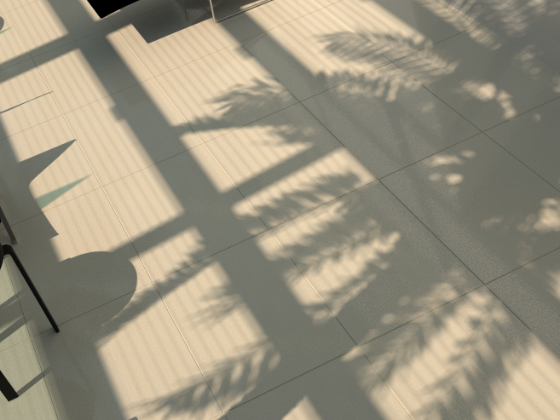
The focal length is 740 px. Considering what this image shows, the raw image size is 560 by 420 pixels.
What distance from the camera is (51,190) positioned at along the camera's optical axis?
550 centimetres

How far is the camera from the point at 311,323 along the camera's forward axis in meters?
4.21

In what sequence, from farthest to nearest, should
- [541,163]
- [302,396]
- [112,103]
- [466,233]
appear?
[112,103]
[541,163]
[466,233]
[302,396]

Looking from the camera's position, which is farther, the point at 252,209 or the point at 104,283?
the point at 252,209

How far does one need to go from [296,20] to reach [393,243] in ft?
9.59

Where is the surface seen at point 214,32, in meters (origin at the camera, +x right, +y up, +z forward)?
(-0.59, 1.56, 6.85)

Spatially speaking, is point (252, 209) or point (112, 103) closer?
point (252, 209)

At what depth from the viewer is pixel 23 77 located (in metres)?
6.81

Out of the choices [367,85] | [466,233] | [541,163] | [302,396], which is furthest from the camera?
[367,85]

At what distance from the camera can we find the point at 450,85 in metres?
5.71

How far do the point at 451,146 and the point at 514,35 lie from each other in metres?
1.43

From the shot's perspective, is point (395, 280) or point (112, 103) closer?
point (395, 280)

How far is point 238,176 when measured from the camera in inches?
208

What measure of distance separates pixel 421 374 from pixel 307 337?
0.67 metres

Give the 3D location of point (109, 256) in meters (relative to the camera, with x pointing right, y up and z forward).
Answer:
(-1.13, -0.30, 4.87)

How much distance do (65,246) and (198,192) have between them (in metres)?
0.99

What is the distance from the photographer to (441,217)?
4.69 m

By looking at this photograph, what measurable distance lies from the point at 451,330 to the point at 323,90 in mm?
2510

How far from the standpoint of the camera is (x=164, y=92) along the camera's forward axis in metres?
6.26

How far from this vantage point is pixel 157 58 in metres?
6.67

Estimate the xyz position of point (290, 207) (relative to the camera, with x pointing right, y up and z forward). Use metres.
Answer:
(0.07, 0.01, 4.97)

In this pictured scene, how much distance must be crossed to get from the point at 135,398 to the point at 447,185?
94.4 inches

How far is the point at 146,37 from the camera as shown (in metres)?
6.98
